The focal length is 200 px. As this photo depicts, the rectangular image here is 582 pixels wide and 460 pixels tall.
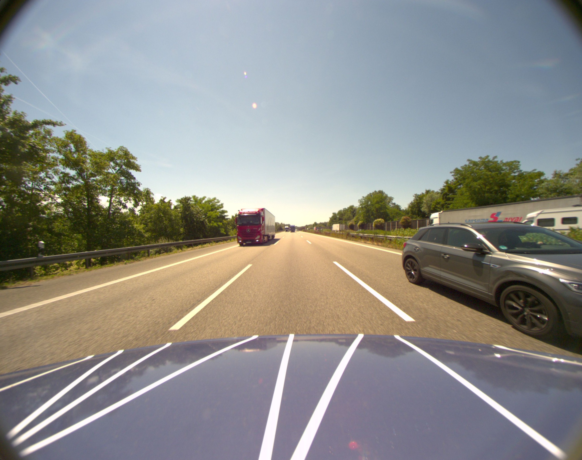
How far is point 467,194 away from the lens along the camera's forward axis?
33.5 meters

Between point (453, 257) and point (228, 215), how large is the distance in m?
39.3

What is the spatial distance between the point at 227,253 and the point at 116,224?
8248mm

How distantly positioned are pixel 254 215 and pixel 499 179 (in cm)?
3583

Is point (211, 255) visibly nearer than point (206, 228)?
Yes

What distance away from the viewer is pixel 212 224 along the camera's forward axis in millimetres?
32330

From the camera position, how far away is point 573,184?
2547 cm

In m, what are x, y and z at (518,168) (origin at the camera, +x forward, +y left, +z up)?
(31.80, -35.25, 9.86)

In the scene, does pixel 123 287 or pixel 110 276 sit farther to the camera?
pixel 110 276

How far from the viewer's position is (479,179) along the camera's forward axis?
101 feet

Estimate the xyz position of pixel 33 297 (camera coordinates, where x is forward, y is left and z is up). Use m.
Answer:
(5.72, 7.24, -1.82)

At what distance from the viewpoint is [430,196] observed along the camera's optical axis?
46354 mm

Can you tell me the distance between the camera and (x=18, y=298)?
5.62m

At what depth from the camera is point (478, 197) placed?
32.9 meters

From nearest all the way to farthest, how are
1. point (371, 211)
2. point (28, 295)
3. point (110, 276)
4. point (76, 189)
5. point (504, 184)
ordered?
point (28, 295) → point (110, 276) → point (76, 189) → point (504, 184) → point (371, 211)

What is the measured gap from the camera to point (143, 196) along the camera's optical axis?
50.6ft

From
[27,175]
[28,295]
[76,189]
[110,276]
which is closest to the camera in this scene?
[28,295]

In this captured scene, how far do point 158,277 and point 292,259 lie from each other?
6067 mm

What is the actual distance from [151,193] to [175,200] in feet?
70.2

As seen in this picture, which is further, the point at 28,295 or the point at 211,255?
the point at 211,255

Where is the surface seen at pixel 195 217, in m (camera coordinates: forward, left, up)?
(28.95, 13.74, 2.06)

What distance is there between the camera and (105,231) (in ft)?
48.7

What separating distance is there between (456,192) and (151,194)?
162 feet
